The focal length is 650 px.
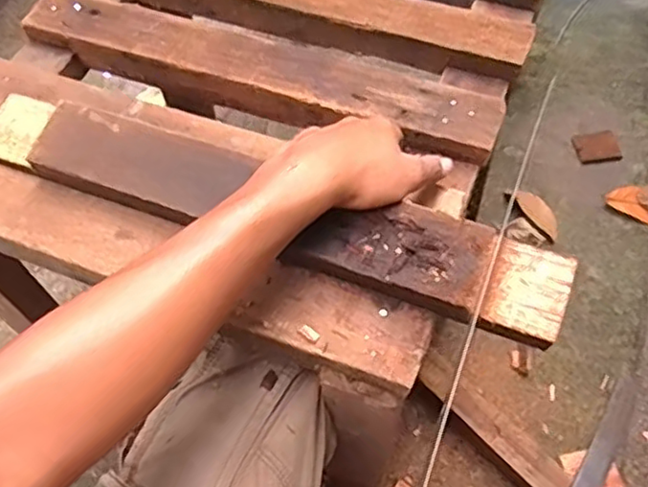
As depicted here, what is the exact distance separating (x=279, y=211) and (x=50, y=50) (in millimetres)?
379

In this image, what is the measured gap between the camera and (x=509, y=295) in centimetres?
42.5

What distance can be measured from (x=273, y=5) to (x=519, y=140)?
595 mm

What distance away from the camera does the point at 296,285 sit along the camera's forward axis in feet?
1.509

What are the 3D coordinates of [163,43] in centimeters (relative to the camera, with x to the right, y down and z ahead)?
(-14.9, -18.5, 59.4)

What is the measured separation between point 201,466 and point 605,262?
2.387 ft

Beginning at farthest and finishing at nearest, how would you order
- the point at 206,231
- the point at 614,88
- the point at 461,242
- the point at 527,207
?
the point at 614,88
the point at 527,207
the point at 461,242
the point at 206,231

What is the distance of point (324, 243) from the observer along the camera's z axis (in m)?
0.443

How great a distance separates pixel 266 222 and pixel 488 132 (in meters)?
0.240

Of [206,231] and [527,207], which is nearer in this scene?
[206,231]

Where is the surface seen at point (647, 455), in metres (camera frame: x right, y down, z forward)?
(0.403, 0.264, 0.826)

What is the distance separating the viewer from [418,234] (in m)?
0.436

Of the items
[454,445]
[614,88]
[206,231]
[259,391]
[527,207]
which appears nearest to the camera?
[206,231]

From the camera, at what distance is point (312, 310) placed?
44.8 cm

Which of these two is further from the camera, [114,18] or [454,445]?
[454,445]

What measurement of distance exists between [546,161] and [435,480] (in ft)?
1.778

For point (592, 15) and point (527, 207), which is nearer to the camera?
point (527, 207)

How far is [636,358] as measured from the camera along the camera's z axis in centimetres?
89.1

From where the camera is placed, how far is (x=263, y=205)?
38.1 centimetres

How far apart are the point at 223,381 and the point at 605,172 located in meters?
0.806

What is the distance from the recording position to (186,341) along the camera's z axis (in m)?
0.357

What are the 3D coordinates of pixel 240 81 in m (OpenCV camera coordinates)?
(-0.074, -0.143, 0.570)

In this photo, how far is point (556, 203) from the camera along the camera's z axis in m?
1.020
